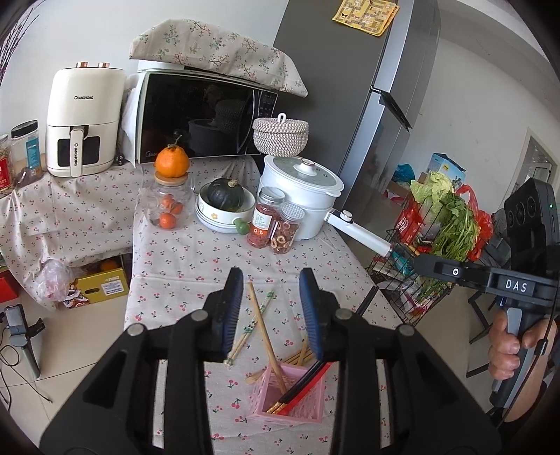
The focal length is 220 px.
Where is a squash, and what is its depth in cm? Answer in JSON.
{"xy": [224, 193], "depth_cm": 52.0}
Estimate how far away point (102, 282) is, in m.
0.499
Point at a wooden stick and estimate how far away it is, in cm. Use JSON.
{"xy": [277, 367], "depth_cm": 21.1}
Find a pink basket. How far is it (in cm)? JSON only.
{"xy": [259, 398], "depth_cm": 17.4}
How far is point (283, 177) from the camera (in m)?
0.504
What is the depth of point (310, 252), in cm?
58.5
